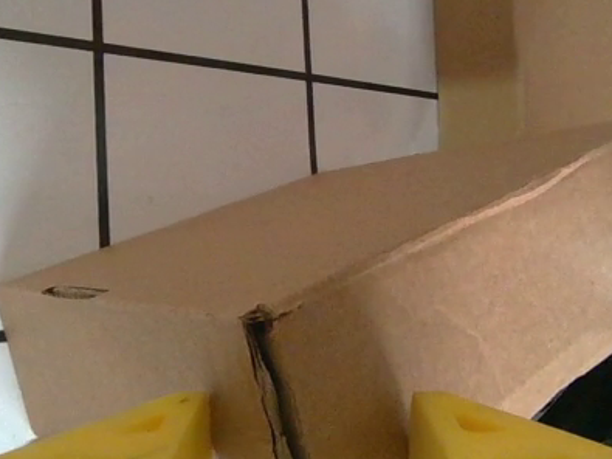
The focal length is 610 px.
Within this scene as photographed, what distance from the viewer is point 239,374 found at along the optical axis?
8.8 cm

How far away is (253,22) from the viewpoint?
0.866 feet

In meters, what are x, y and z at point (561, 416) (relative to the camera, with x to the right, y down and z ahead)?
(0.080, 0.058, 0.194)

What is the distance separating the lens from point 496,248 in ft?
0.39

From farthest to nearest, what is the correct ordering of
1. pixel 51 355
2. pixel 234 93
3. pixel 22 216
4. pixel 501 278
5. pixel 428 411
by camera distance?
pixel 234 93
pixel 22 216
pixel 51 355
pixel 501 278
pixel 428 411

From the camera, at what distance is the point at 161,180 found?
23.5 centimetres

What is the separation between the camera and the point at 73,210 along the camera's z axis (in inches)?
8.40

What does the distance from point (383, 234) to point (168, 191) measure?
14.1 cm

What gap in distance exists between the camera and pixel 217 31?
25.3 centimetres

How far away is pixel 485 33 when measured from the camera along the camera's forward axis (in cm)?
31.5

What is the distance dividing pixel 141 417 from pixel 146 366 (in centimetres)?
3.3

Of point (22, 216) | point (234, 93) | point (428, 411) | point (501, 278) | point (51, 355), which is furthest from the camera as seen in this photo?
point (234, 93)

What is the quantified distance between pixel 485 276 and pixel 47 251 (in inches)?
6.01

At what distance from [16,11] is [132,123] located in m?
0.05

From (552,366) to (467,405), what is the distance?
53mm

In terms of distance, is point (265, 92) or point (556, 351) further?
point (265, 92)

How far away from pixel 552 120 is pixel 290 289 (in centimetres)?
27.1

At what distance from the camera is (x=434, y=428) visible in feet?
0.26

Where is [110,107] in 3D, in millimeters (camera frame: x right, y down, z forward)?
(-72, -45, 223)

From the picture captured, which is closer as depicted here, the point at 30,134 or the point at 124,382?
the point at 124,382

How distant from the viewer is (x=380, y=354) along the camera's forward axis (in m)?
0.10

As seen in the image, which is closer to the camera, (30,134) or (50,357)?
(50,357)

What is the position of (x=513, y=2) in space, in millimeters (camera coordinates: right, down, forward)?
(105, -114, 303)
